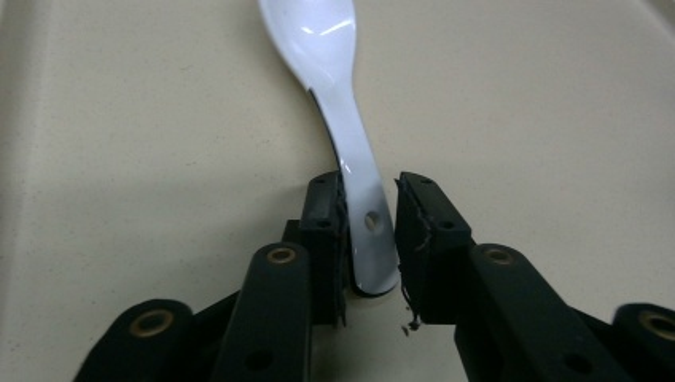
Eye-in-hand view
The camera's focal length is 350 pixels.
- point 390,69 camera depth (millimetres): 156
- depth to point 527,233 (millimetres): 130
- the spoon seen at 351,144 depth value (millimetres): 102
- greater camera distance (point 588,244, point 21,319): point 588,244
- 3D distance between the spoon seen at 351,144 and point 588,244 (millimetres): 106
